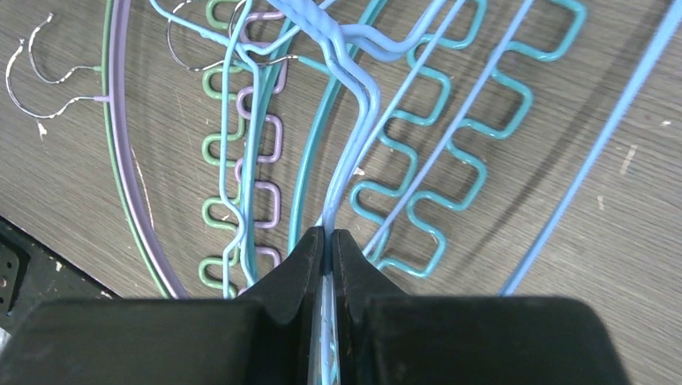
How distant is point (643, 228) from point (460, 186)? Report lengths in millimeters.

About 100 millimeters apart.

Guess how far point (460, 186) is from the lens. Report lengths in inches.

I'd say 9.3 inches.

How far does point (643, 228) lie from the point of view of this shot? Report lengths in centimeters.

It's about 21.2 centimeters away.

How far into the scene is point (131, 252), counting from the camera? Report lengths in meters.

Looks like 0.313 meters.

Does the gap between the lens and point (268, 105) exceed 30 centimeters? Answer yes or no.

No.

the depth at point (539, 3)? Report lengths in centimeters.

I'd say 20.9 centimeters.

